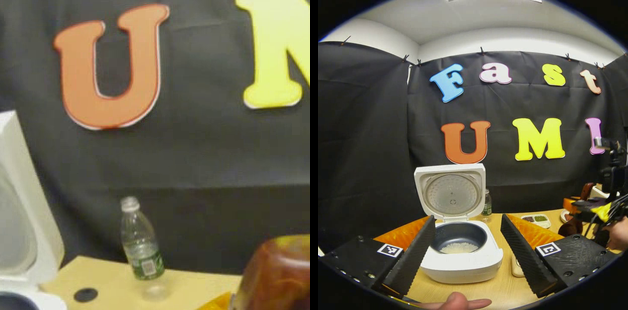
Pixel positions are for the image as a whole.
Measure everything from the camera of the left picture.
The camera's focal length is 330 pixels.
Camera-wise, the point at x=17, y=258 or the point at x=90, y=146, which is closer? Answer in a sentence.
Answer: Of the point at x=17, y=258 and the point at x=90, y=146, the camera is closer to the point at x=17, y=258.
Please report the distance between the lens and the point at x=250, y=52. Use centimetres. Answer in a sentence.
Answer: In this image, the depth of the point at x=250, y=52 is roughly 60.7 centimeters.
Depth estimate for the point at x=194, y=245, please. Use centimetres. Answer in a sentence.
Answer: The camera is separated from the point at x=194, y=245 by 71.5 centimeters.
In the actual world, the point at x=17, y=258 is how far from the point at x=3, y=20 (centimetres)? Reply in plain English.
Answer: Straight-line distance, the point at x=17, y=258 to the point at x=3, y=20: 74.7 centimeters.
